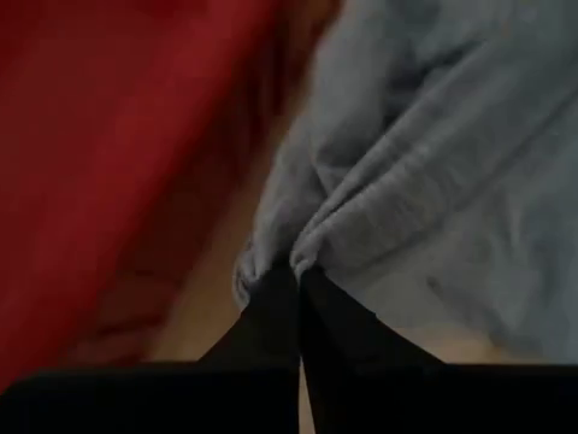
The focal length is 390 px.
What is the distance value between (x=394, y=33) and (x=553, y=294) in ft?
0.418

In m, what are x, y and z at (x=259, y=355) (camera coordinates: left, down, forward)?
(0.005, 0.022, 0.060)

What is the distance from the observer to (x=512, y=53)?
136mm

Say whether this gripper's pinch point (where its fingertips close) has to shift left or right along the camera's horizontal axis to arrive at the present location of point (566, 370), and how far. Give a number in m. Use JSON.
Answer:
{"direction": "right", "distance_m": 0.020}

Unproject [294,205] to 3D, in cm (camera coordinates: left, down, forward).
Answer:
(-0.1, -0.3, 10.8)

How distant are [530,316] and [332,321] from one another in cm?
13.7

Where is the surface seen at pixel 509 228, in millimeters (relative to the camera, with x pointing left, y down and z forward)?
(-93, 5, 167)

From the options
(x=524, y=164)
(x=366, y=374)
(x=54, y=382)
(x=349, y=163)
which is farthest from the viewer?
(x=524, y=164)

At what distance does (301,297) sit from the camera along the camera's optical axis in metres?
0.089

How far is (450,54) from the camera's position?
13.7 centimetres

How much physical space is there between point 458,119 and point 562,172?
0.066m

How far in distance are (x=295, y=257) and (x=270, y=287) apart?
1.3 centimetres

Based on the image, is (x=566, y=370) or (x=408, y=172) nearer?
(x=566, y=370)

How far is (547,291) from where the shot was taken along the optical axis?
0.555 feet

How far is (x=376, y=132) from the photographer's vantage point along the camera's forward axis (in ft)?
0.422

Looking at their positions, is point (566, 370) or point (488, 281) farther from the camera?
point (488, 281)

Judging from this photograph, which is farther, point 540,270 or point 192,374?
point 540,270

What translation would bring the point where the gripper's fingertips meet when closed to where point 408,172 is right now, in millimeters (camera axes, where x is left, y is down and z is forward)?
(-33, -34, 17)

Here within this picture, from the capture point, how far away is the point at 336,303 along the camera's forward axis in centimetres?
8.3

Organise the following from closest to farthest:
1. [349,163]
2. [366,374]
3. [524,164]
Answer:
[366,374], [349,163], [524,164]

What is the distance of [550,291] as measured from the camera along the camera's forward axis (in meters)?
0.169

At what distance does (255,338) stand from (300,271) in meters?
0.034

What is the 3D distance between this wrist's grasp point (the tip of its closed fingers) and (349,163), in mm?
42

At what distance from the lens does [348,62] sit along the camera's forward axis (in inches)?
5.14

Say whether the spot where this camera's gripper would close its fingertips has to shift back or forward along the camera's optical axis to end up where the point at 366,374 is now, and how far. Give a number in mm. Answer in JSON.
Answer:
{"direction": "back", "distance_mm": 53}

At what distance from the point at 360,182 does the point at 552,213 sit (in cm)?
10.2

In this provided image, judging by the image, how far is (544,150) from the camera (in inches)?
6.36
